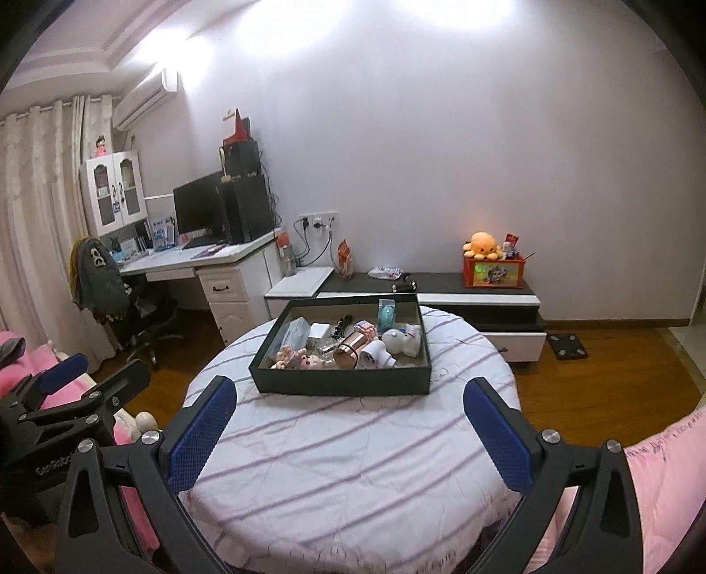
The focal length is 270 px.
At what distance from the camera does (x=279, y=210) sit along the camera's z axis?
163.3 centimetres

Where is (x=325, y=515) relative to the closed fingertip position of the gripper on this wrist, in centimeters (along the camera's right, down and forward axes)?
(-2.6, 19.3, 9.9)

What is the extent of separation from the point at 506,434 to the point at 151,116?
2.797m

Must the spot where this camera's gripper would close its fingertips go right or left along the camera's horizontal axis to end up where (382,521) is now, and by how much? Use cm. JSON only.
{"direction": "right", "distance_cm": 3.5}

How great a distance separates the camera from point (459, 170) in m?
1.261

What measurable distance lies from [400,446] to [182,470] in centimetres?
29.6

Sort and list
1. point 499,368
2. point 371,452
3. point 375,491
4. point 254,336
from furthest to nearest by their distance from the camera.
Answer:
point 254,336 → point 499,368 → point 371,452 → point 375,491

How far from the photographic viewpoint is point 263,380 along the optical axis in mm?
406

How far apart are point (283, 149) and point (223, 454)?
5.291ft

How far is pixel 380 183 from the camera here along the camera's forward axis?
4.633 feet

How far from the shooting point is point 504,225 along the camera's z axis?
1328mm

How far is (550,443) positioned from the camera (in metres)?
0.061

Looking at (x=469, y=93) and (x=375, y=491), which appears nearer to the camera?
(x=375, y=491)

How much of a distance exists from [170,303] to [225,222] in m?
0.941

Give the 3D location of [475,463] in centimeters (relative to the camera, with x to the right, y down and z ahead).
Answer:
(15.1, 19.0, 25.6)

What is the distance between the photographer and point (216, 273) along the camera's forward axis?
4.255 feet

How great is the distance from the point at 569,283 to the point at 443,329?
150.3 cm

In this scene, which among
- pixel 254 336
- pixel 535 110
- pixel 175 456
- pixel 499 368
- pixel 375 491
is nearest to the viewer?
pixel 175 456

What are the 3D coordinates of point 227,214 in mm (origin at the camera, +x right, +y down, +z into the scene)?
(-669, -489, 1346)

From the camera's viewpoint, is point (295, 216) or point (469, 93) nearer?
point (469, 93)

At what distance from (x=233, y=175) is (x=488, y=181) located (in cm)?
139.9

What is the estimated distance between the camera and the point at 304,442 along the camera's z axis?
0.327m

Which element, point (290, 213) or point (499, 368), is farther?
point (290, 213)

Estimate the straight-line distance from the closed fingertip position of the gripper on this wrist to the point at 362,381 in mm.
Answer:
260

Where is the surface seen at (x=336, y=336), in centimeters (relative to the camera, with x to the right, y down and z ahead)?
(-2.3, 6.5, 53.1)

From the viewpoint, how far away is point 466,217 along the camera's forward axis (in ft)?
4.500

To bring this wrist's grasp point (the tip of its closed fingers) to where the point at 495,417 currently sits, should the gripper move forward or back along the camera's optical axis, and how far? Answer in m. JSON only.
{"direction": "back", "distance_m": 0.046}
